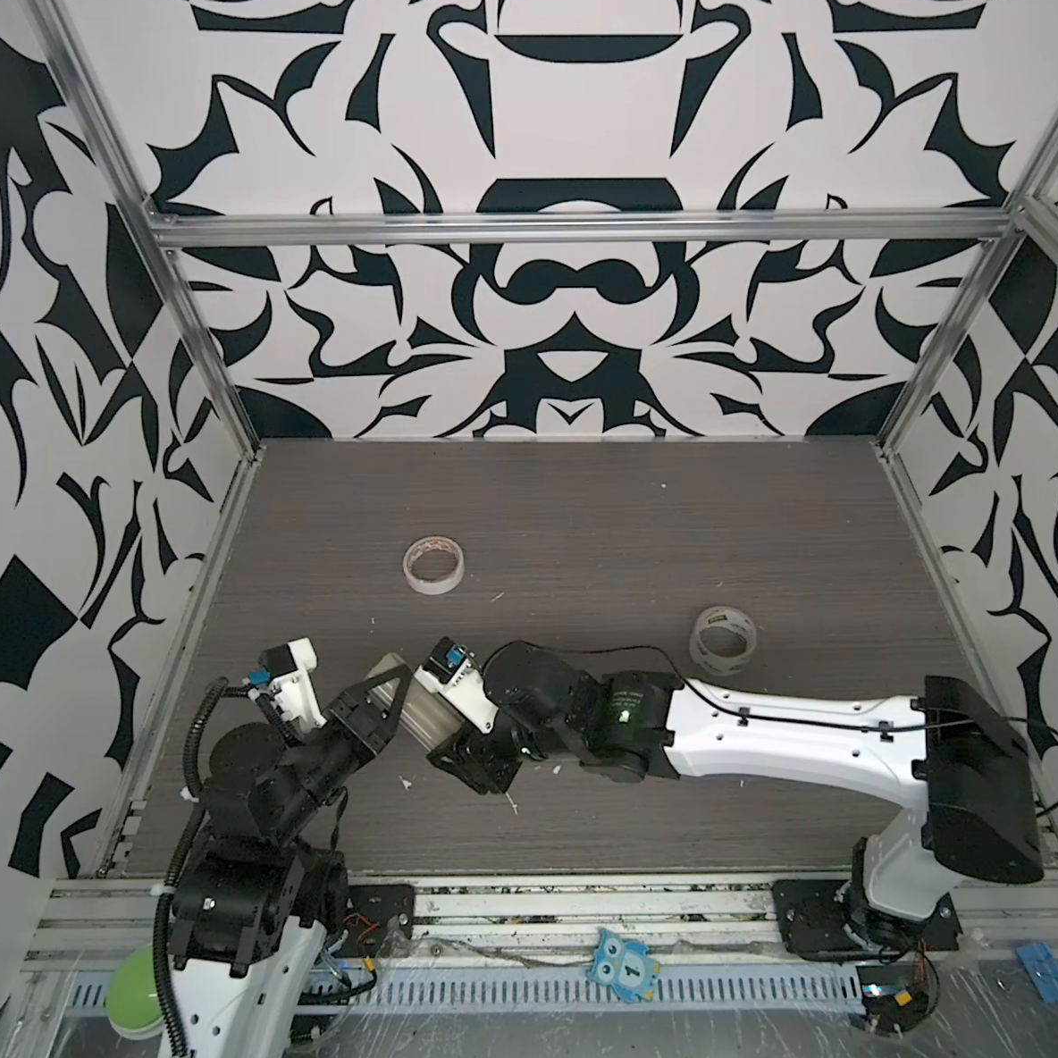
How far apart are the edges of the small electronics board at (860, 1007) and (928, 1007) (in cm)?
7.0
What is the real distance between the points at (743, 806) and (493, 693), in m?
0.47
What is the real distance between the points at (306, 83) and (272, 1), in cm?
8.4
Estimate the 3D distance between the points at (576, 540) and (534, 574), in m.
0.09
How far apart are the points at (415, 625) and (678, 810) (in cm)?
44.8
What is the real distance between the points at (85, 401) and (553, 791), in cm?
76.0
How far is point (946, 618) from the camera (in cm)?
105.1
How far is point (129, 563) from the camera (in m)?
0.93
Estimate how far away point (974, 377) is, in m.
1.04
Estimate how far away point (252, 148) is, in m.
0.87
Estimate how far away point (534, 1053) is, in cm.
68.5
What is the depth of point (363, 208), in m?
0.94
